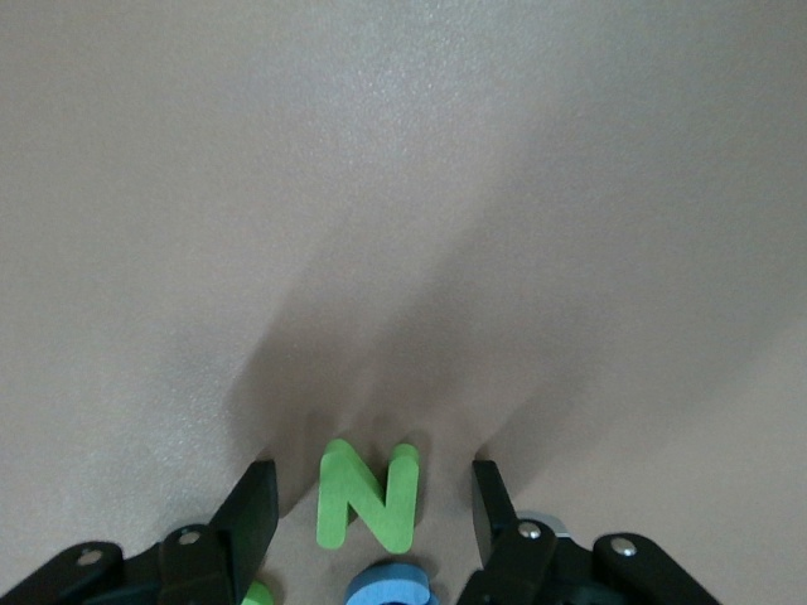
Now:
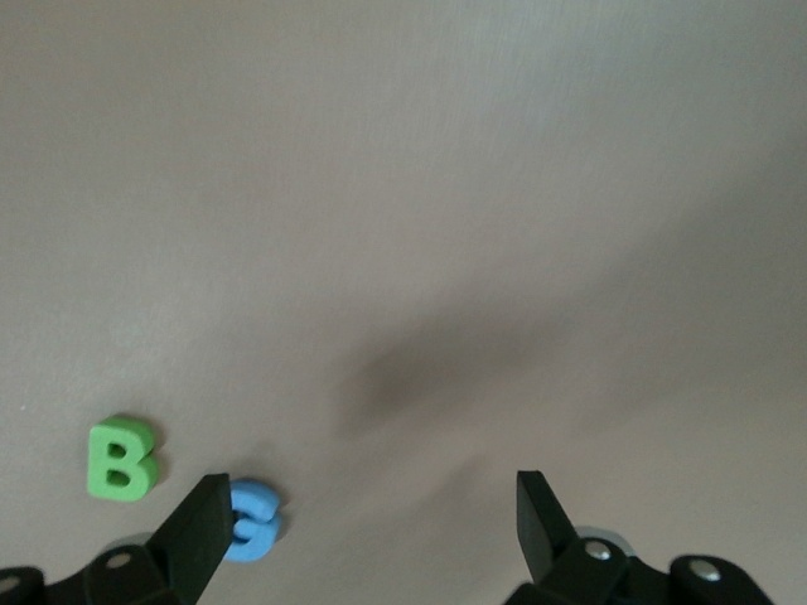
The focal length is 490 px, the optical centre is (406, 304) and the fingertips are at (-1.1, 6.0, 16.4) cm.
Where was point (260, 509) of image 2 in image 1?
[411, 592]
